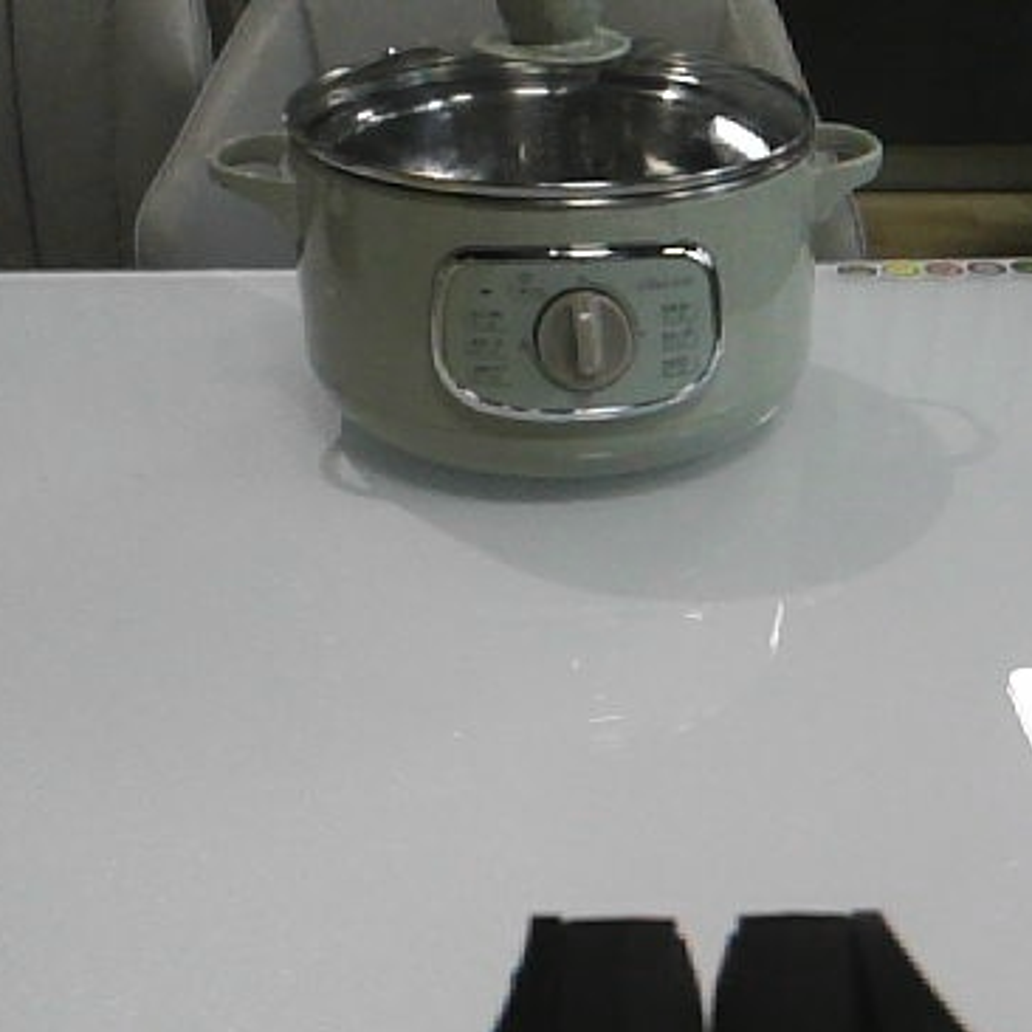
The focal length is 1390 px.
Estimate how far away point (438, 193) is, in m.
0.55
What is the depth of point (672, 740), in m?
0.49
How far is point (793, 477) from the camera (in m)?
0.65
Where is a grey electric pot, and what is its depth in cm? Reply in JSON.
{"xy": [562, 266], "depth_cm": 55.2}
